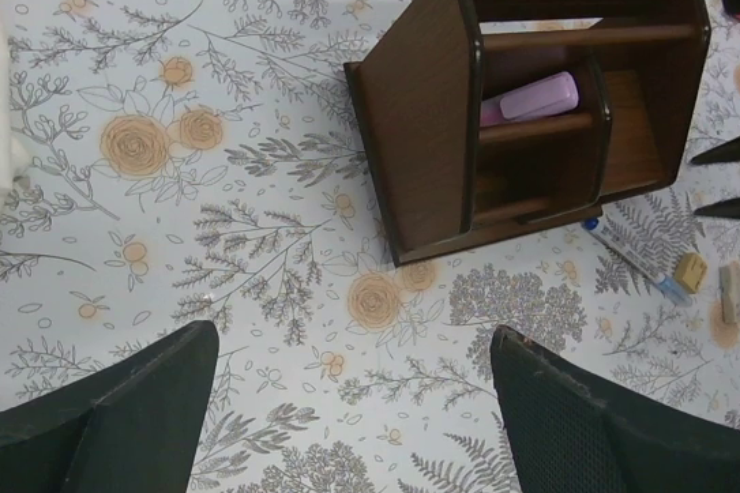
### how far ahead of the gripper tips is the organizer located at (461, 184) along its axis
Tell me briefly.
13.8 cm along the approach axis.

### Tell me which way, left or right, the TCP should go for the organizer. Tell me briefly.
Should be right.

